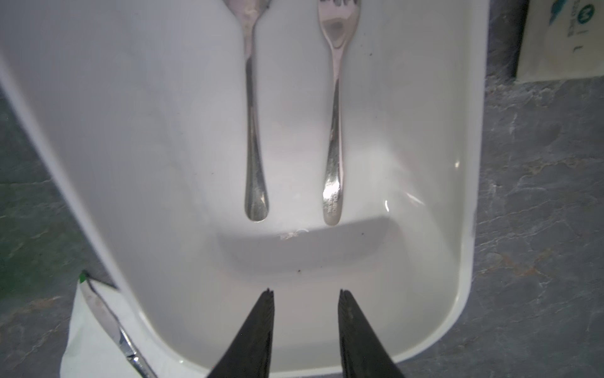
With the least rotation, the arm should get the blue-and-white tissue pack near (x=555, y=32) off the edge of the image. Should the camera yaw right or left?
Left

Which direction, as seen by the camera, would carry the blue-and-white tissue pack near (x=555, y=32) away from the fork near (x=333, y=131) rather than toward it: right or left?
Right

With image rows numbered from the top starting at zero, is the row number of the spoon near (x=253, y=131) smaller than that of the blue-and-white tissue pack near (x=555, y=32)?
No

